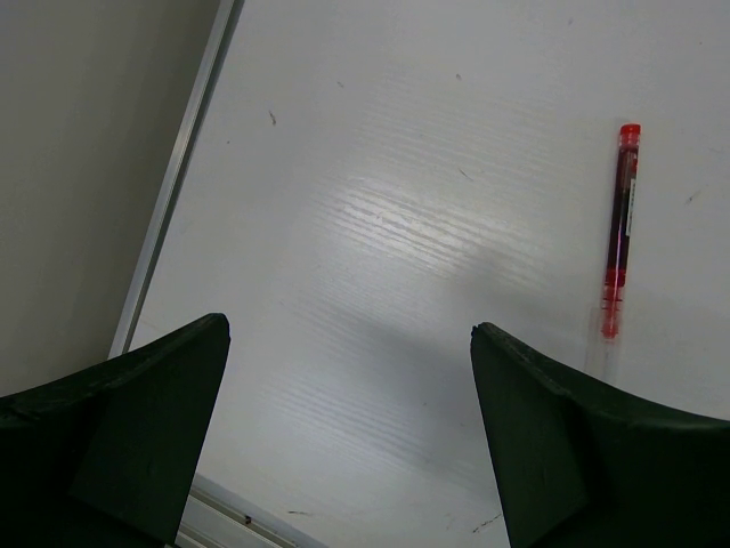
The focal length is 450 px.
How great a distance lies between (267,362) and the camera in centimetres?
29.0

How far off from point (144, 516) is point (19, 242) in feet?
0.807

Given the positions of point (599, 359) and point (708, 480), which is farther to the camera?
point (599, 359)

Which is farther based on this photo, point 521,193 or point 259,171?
point 259,171

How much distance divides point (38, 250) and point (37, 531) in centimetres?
26.8

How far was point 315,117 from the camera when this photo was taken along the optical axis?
28.1 cm

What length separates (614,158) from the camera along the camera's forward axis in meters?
0.239

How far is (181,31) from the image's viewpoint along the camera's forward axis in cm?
30.9

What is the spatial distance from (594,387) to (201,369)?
101 millimetres

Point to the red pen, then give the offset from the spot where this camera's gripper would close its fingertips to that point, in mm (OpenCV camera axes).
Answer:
(618, 228), offset (140, -43, 85)

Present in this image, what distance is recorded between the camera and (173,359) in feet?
0.361

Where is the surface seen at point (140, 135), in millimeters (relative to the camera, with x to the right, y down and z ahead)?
(-159, -101, 315)

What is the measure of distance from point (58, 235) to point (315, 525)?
250mm

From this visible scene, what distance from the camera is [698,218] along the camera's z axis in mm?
230

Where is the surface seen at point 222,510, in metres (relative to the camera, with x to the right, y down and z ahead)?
(-0.097, 0.159, 0.304)

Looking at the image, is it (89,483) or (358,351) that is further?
(358,351)

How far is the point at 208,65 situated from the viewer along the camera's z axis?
0.306 m

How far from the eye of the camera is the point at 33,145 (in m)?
0.254
